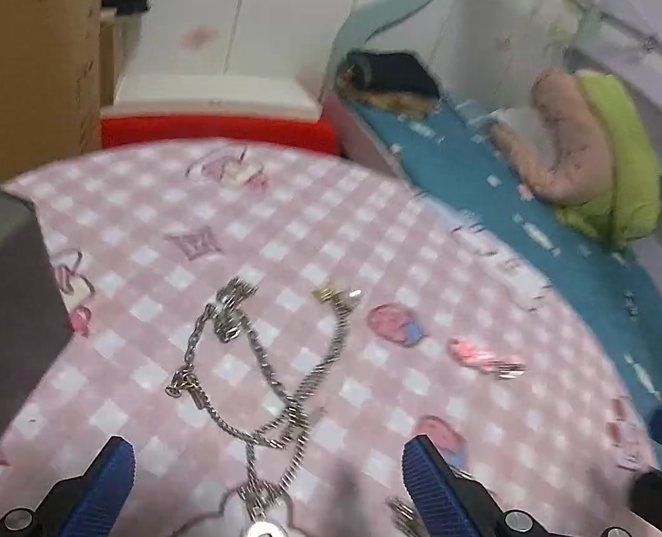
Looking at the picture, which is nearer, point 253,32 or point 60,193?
point 60,193

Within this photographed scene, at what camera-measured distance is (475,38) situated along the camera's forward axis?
4.646ft

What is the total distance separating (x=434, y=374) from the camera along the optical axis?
0.185 meters

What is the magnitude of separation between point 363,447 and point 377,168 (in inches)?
41.64

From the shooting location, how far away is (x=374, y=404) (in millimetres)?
162

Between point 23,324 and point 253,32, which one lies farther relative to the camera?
point 253,32

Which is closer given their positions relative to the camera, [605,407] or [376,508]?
[376,508]

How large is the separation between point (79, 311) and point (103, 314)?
12 mm

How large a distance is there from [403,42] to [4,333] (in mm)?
1644

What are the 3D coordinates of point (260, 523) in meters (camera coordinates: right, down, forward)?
(-0.022, 0.087, 0.113)

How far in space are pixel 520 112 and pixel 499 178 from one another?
37.3 centimetres

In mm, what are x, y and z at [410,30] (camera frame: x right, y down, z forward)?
(347, -960, 1342)

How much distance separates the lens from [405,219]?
0.892 feet

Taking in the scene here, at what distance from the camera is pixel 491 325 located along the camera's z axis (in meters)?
0.225

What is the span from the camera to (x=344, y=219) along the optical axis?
24.9 cm

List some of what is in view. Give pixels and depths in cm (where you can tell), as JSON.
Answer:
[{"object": "silver chain necklace", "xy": [263, 369]}, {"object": "pink checked tablecloth", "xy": [333, 217], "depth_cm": 24.7}]

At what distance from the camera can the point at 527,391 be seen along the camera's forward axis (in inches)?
7.78

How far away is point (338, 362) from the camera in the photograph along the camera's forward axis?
0.172 m
